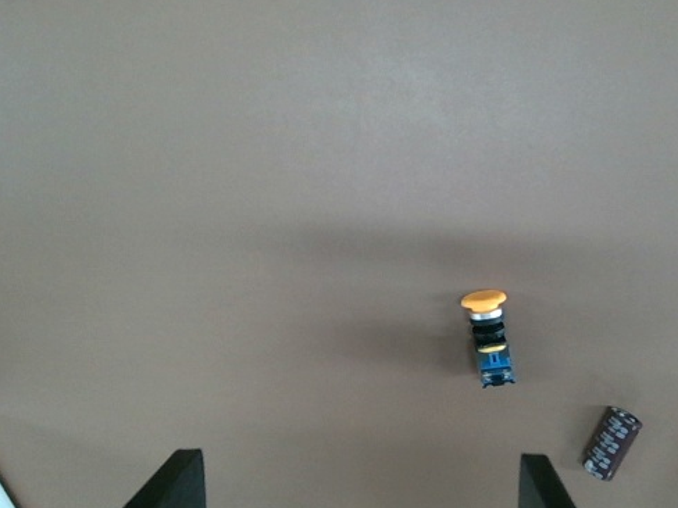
Input: Which border of the frame, right or left, lies nearest the orange-yellow capped button at (489, 339)?
Output: right
Input: If you read the photo like a line of English text, does the orange-yellow capped button at (489, 339) come before or after the middle?
Output: after
Input: Which way should the black cylinder at (614, 437) slide to reach the nearer side edge of the photo, left or right?
Output: right
